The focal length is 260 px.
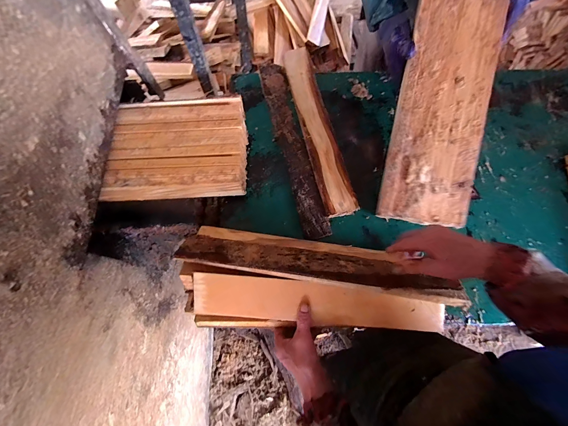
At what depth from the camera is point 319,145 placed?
24.55 inches

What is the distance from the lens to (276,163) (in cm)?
62.1

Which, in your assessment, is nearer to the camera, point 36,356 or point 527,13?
point 36,356

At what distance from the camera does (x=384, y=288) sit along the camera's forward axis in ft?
1.482

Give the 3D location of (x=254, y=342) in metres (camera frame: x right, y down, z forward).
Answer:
(-0.138, 0.610, 1.212)

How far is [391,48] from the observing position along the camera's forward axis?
1.803ft

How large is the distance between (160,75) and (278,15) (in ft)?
2.666

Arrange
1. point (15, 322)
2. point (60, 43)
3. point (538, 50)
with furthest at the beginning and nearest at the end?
point (538, 50) → point (60, 43) → point (15, 322)

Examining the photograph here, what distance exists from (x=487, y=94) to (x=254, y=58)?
1177mm

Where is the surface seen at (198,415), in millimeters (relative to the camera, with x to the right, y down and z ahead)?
(-314, 744, 940)

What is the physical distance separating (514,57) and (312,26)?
1056 mm

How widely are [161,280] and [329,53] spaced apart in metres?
1.442

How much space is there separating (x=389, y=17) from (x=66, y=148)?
0.680 metres

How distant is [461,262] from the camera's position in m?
0.346

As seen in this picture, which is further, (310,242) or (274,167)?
(274,167)

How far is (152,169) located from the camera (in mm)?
527

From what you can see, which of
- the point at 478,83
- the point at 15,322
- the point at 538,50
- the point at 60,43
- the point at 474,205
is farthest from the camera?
the point at 538,50

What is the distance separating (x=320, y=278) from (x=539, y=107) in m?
0.755

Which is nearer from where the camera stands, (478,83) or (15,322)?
(15,322)

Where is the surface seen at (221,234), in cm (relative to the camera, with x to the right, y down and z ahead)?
(-13.3, 4.5, 54.3)

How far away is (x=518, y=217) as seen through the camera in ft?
1.889

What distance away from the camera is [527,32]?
1.178 m

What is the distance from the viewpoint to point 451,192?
497 mm
